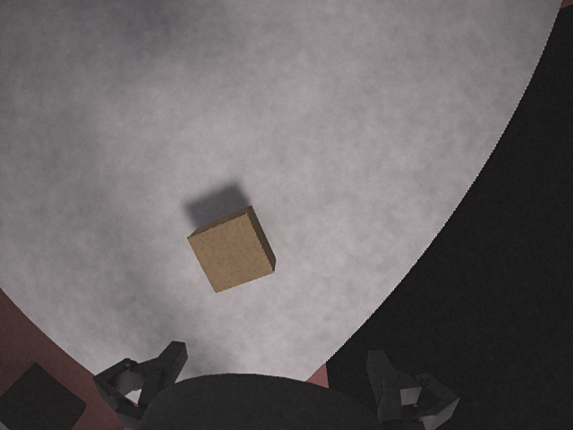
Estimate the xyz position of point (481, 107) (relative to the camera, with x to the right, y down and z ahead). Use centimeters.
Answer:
(24.2, -13.3, 29.3)

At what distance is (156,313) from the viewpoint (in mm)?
367

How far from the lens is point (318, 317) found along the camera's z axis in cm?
36.0

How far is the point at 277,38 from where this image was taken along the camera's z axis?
285mm

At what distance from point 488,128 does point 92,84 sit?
20.04 inches

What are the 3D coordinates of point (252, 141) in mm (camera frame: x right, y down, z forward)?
(-38, -80, 312)

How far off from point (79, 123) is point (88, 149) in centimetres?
4.0

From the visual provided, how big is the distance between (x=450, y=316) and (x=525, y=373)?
26.5 cm

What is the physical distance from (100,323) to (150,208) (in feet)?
0.740

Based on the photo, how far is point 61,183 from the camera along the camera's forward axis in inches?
12.90

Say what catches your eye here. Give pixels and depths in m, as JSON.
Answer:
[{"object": "box", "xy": [233, 250], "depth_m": 0.299}]

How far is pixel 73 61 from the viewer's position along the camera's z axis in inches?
11.36

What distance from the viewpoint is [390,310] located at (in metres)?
0.831

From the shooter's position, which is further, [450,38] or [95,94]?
[95,94]

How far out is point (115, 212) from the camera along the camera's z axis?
13.19 inches

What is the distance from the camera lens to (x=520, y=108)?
0.712 metres

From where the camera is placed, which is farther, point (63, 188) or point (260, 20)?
point (63, 188)

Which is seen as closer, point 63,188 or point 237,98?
point 237,98
